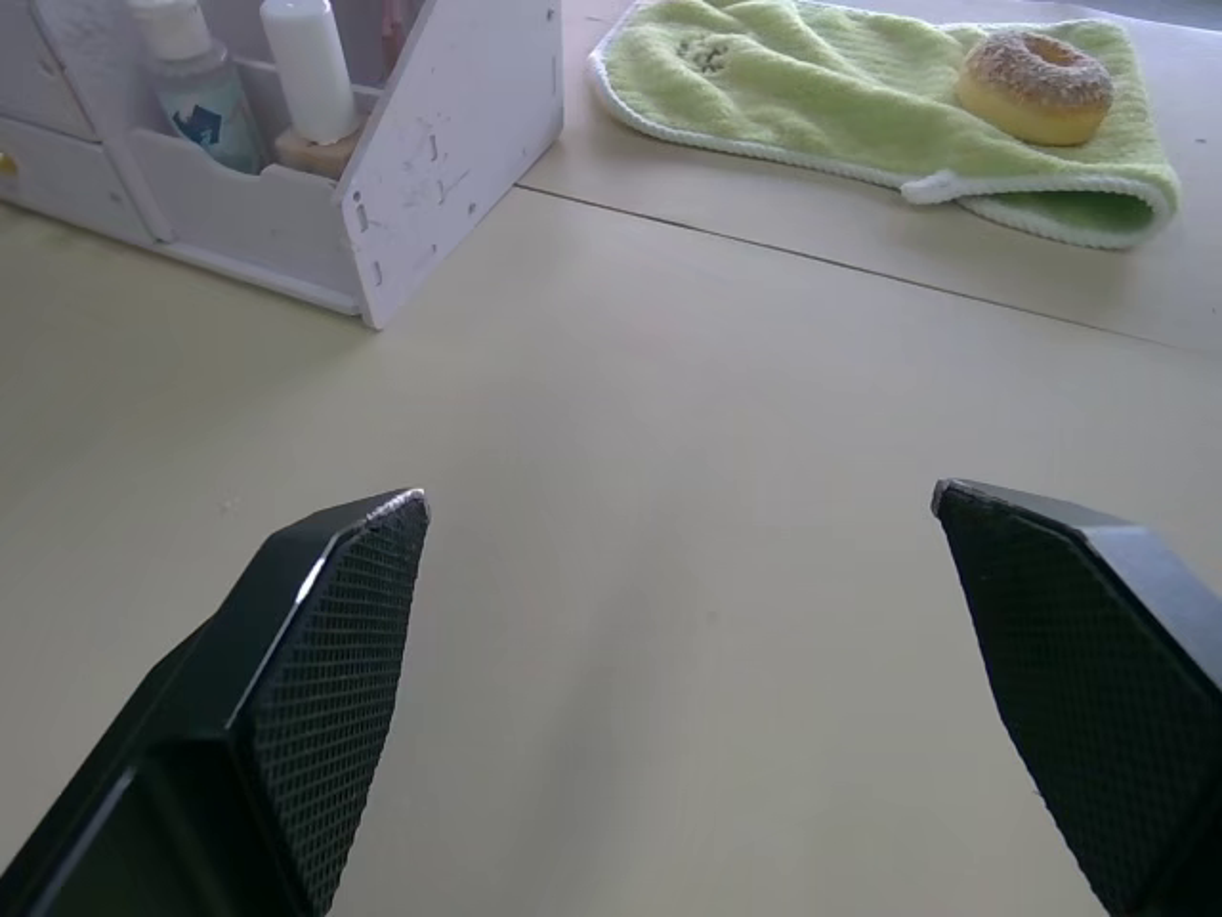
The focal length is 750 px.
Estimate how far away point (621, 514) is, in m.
0.269
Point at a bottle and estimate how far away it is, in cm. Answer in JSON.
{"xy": [197, 85], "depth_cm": 28.3}
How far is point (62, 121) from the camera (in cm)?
29.7
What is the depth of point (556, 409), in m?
0.300
